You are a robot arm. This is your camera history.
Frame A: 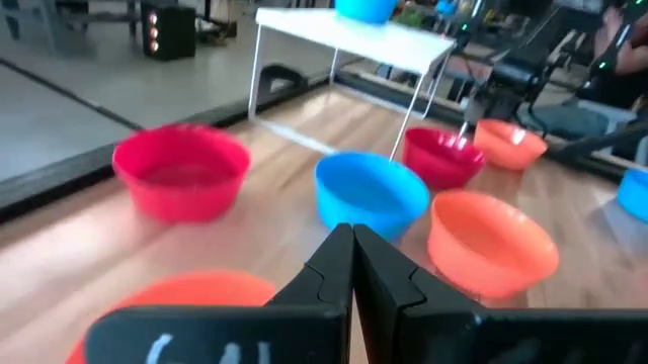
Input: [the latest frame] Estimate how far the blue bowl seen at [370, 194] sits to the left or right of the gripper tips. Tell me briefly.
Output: Approximately 4.0 cm to the right.
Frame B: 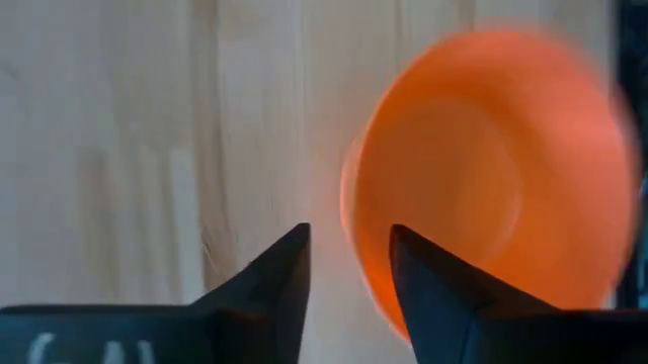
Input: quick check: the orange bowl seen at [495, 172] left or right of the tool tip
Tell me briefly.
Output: Confirmed: right.
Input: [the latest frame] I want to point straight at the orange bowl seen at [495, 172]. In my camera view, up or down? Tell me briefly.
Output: Up in the wrist-cam view.
